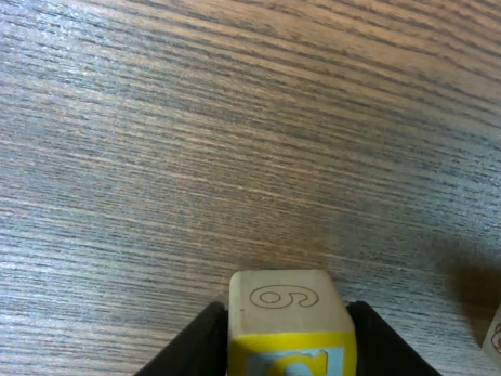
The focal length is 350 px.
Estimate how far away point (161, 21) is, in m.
0.085
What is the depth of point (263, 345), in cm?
7.6
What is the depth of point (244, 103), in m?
0.092
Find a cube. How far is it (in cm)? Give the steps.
Pixel: (293, 348)
Edges: (229, 329), (353, 329)
Size in the image = 353 - 229 = 124 px
Real size ≈ 2.8 cm
Depth = focal length · real size / size in the image = 350 · 2.8 / 124 = 7.9 cm
